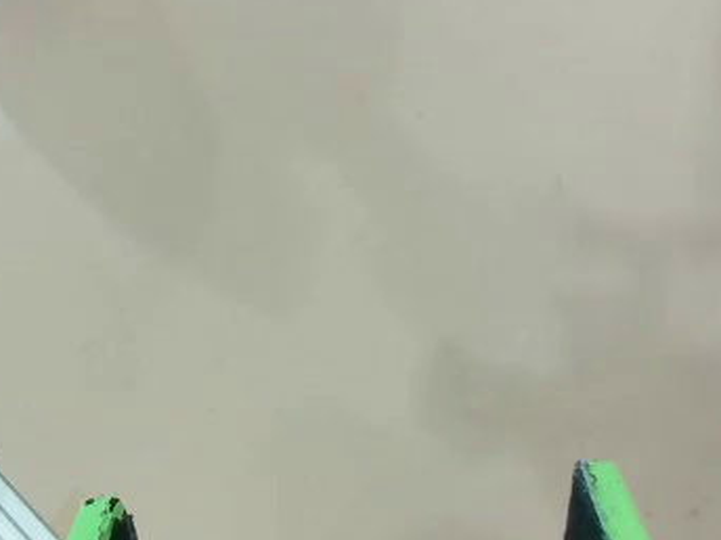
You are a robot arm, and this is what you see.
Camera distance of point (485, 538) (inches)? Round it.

16 inches

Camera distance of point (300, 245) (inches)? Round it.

18 inches

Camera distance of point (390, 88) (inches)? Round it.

17 inches

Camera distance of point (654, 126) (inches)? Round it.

16 inches

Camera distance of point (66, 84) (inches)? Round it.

20 inches

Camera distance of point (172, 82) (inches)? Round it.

19 inches

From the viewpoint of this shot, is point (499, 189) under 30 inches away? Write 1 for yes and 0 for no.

1

